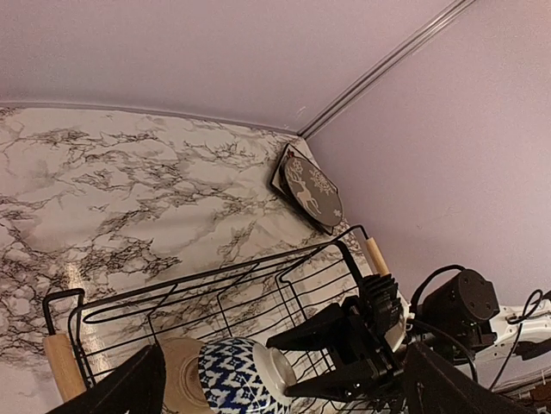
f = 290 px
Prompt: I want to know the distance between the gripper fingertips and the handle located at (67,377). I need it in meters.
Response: The handle located at (67,377) is 0.146 m away.

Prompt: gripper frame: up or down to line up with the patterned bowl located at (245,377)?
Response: It's down in the gripper's frame.

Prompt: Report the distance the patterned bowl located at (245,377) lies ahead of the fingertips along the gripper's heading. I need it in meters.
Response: Around 0.076 m to go.

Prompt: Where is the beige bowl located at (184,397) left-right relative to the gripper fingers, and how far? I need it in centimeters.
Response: Something like 10.6 cm to the left.

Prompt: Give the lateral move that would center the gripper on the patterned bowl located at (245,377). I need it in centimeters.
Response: Around 3.1 cm to the left.

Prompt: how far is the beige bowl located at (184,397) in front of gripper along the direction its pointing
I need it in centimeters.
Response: 9.1 cm or so.

